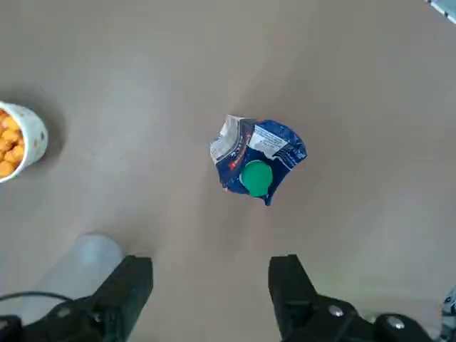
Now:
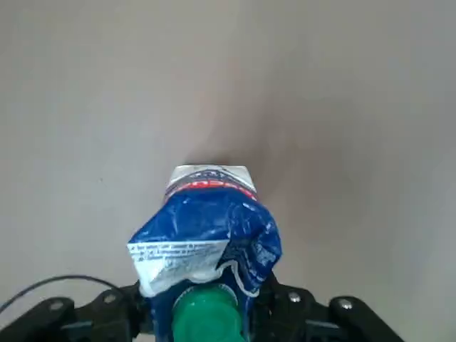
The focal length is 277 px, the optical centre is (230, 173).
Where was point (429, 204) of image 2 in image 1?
[374, 187]
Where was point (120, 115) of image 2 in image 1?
[197, 68]
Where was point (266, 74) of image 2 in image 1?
[299, 71]
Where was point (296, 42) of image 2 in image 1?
[323, 56]
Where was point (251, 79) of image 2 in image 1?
[288, 71]
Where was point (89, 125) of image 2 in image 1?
[175, 68]
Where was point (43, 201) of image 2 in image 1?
[128, 111]
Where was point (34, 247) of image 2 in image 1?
[112, 141]
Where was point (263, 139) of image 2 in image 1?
[284, 113]
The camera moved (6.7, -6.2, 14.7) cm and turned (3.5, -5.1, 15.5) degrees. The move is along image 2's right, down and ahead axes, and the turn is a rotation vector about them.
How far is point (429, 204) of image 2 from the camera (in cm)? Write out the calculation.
In image 1: (374, 187)
Lens distortion: small
Without the rotation = (374, 187) rotated by (-3.5, 5.1, -15.5) degrees = (407, 160)
Disparity in y = 160 - 204 = -44 px
Pixels from centre = 160 - 173 = -13 px
Depth = (focal length · move down - pixels from centre · move ahead) / disparity = (277 · (-6.2) - (-13) · 14.7) / (-44) = (-1717.4 - (-191.1)) / (-44) = -1526.3 / (-44) = 34.7 cm
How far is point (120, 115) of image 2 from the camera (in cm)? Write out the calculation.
In image 1: (197, 68)
Lens distortion: small
Without the rotation = (197, 68) rotated by (-3.5, 5.1, -15.5) degrees = (198, 97)
Disparity in x = 198 - 120 = 78 px
Pixels from centre = 198 - 230 = -32 px
Depth = (focal length · move right - pixels from centre · move ahead) / disparity = (277 · 6.7 - (-32) · 14.7) / 78 = (1855.9 - (-470.4)) / 78 = 2326.3 / 78 = 29.8 cm
